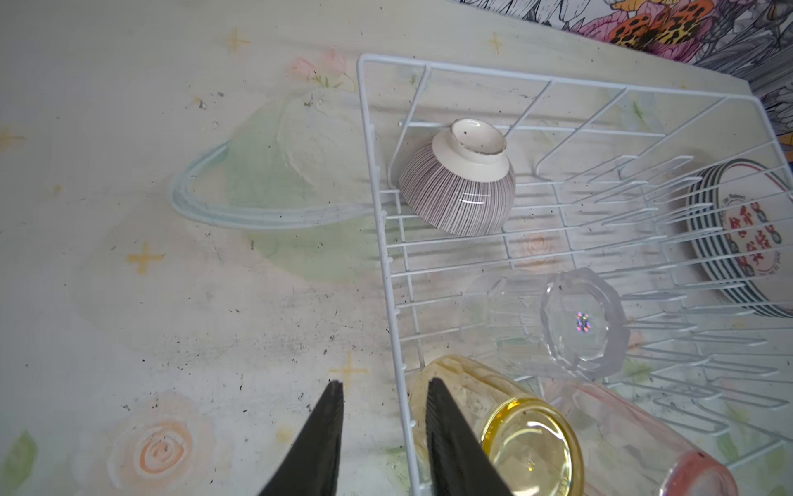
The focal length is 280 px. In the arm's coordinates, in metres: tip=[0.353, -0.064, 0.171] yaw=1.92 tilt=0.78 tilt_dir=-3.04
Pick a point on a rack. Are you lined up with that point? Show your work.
Rack: at (601, 212)
Going straight down, the gripper lands at: (340, 356)
Error right in the picture ~ 0.329 m
Error up in the picture ~ 0.155 m
Picture right, in the arm's axes = (cos(yaw), sin(yaw)) = (cos(1.92), sin(1.92)) = (-0.342, 0.940)
Picture up, in the arm's axes = (-sin(yaw), cos(yaw)) = (-0.940, -0.342)
Move = error right * picture right + error up * picture up = 0.329 * (-0.342, 0.940) + 0.155 * (-0.940, -0.342) = (-0.258, 0.256) m
New position = tip + move = (0.353, -0.064) + (-0.258, 0.256) = (0.095, 0.192) m
Length of the move = sqrt((-0.258)**2 + 0.256**2) = 0.363 m
Lined up (within 0.02 m)? 0.363 >= 0.02, so no
